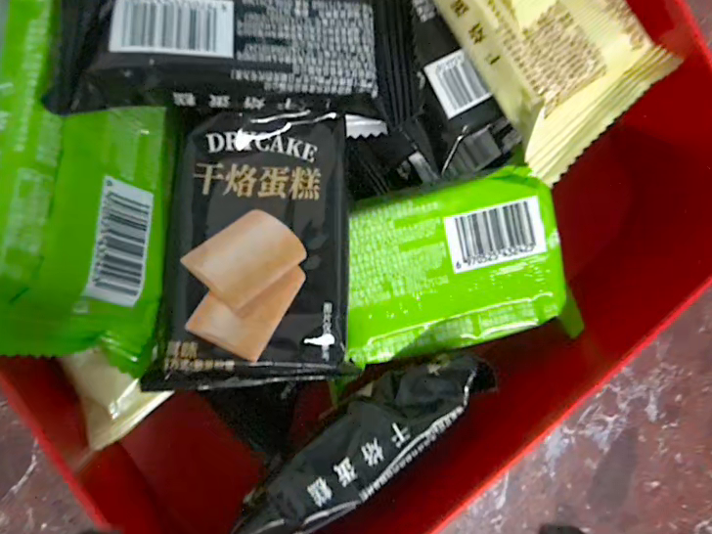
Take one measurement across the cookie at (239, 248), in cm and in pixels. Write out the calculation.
Real span ≈ 4.3 cm
Opposite edges: (168, 247), (347, 251)
Span in pixels = √((347 - 168)² + (251 - 247)²) = 179 px
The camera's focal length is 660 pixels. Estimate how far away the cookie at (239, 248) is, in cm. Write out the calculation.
Depth = focal length × real span / span in pixels = 660 × 4.3 / 179 = 15.9 cm
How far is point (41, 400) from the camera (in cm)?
14.4
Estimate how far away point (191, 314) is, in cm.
15.4
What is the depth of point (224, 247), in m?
0.157
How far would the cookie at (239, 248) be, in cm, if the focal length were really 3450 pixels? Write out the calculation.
Depth = focal length × real span / span in pixels = 3450 × 4.3 / 179 = 82.9 cm
